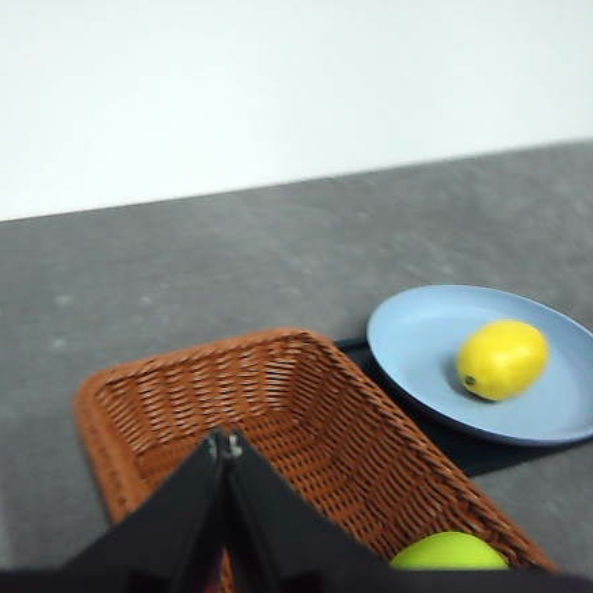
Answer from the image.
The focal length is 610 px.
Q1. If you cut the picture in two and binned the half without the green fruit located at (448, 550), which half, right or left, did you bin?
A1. Left

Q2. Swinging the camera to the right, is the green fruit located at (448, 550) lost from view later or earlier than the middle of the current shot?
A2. Later

